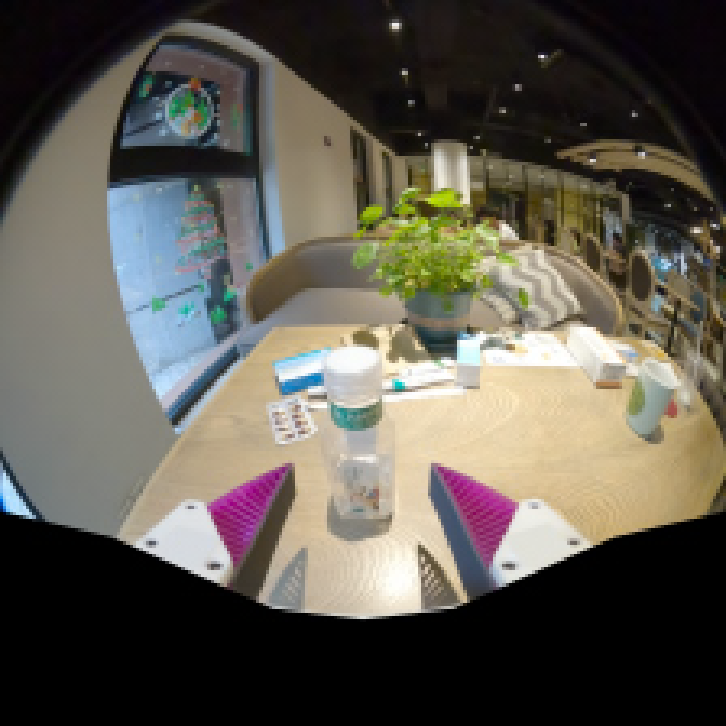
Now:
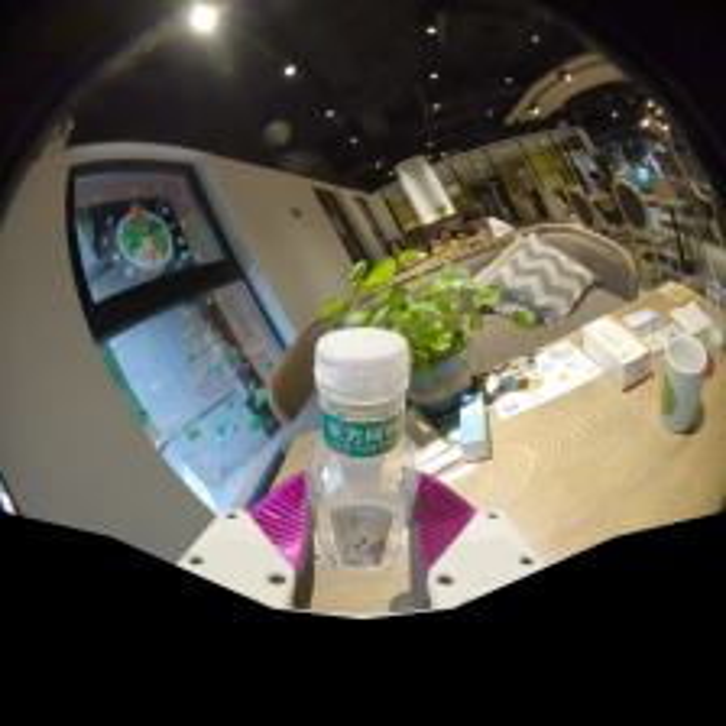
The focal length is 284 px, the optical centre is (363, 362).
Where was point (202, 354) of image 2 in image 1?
[194, 231]
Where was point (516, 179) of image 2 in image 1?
[540, 204]
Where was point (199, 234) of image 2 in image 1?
[236, 124]
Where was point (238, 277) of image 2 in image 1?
[252, 175]
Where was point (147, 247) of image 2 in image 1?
[187, 117]
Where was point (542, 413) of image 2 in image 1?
[525, 372]
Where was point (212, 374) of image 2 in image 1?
[195, 253]
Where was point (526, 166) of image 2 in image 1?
[555, 198]
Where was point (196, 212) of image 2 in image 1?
[242, 104]
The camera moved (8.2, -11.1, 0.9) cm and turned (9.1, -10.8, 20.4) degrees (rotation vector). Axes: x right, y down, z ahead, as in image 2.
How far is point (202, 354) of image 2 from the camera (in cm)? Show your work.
In image 1: (194, 231)
Lens distortion: too large to triangulate
Depth ≈ 120.6 cm
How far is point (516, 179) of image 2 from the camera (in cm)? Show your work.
In image 1: (540, 204)
Lens distortion: too large to triangulate
Depth ≈ 436.6 cm
